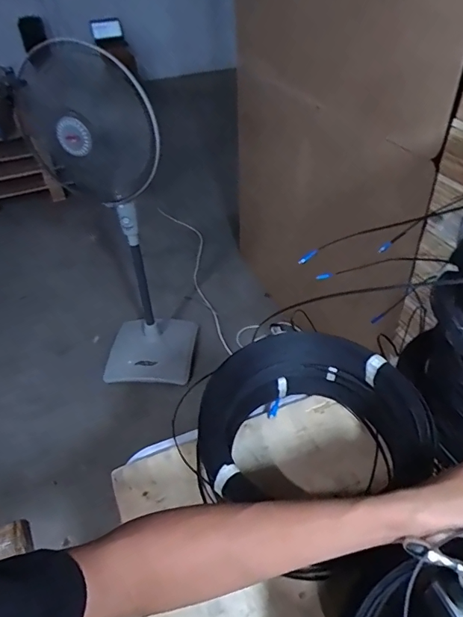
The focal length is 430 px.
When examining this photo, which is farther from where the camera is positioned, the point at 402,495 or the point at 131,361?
the point at 131,361

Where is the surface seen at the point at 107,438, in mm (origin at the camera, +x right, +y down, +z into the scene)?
(-487, 510, 1712)

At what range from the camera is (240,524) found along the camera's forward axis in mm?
363

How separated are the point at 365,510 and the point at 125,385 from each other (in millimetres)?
1613

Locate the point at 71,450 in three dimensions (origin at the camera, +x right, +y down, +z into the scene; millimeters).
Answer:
(-617, 545, 1674)

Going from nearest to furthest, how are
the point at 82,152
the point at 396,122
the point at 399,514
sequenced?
the point at 399,514 → the point at 82,152 → the point at 396,122

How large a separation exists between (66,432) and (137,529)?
1508 millimetres

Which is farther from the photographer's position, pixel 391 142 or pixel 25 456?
pixel 391 142

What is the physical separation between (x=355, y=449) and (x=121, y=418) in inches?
49.63

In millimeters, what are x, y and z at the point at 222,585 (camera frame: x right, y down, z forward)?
(-8, 233, 366)

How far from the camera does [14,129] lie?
8.008ft

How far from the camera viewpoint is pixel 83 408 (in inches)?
70.81

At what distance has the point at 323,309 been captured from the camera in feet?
5.008

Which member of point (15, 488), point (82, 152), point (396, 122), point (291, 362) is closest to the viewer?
point (291, 362)

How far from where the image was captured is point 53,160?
8.451 feet

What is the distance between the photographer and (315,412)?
764mm

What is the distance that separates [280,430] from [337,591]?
244 mm

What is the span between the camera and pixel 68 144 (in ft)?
3.866

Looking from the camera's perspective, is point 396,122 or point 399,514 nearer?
point 399,514

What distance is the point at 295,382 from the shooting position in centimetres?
75.5

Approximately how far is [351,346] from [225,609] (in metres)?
0.405

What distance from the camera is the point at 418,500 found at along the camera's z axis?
350mm

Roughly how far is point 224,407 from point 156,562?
1.111ft
